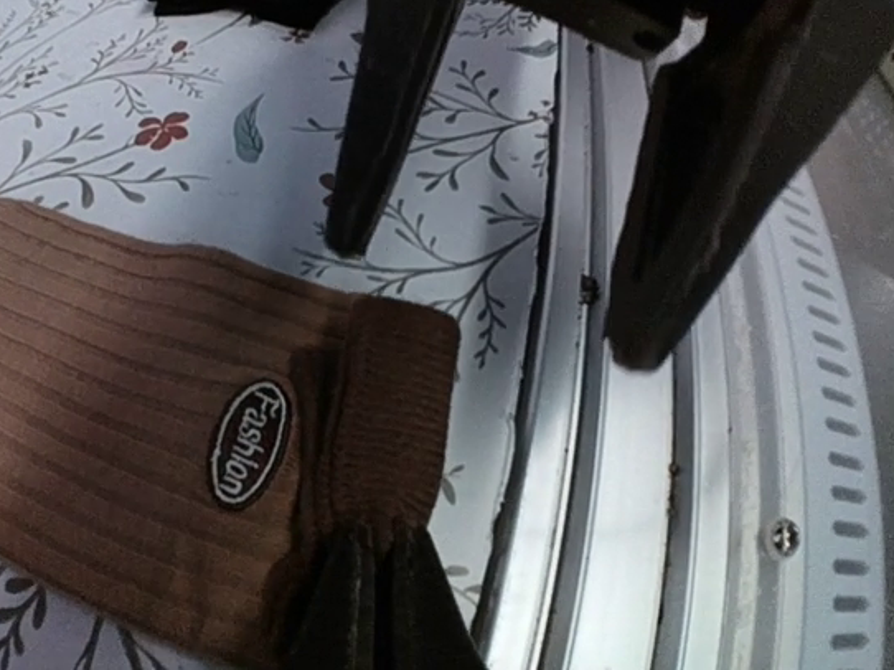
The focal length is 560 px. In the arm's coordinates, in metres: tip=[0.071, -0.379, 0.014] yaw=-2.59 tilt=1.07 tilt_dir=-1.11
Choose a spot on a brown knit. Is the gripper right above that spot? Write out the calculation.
Brown knit: pixel (55, 363)
Going straight down, the gripper lands at: (375, 557)
Gap right in the picture ~ -0.072 m
Gap up in the picture ~ 0.034 m
Picture right, in the arm's axes = (cos(yaw), sin(yaw)) = (cos(-2.59), sin(-2.59)) = (-0.852, -0.524)
Picture up, in the arm's axes = (-sin(yaw), cos(yaw)) = (0.524, -0.852)
Move = gap right * picture right + gap up * picture up = -0.072 * (-0.852, -0.524) + 0.034 * (0.524, -0.852) = (0.079, 0.009) m
New position = tip + move = (0.071, -0.379) + (0.079, 0.009) = (0.150, -0.370) m
Length of the move = sqrt(0.079**2 + 0.009**2) = 0.080 m
Lined up (within 0.02 m)? 0.080 >= 0.02, so no
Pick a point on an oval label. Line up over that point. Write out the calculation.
Oval label: pixel (249, 439)
Going straight down, the gripper lands at: (375, 557)
Gap right in the picture ~ -0.026 m
Gap up in the picture ~ 0.021 m
Picture right, in the arm's axes = (cos(yaw), sin(yaw)) = (cos(-2.59), sin(-2.59)) = (-0.852, -0.524)
Picture up, in the arm's axes = (-sin(yaw), cos(yaw)) = (0.524, -0.852)
Move = gap right * picture right + gap up * picture up = -0.026 * (-0.852, -0.524) + 0.021 * (0.524, -0.852) = (0.033, -0.004) m
New position = tip + move = (0.071, -0.379) + (0.033, -0.004) = (0.104, -0.383) m
Length of the move = sqrt(0.033**2 + (-0.004)**2) = 0.033 m
Lined up already (within 0.02 m)? 0.033 >= 0.02, so no
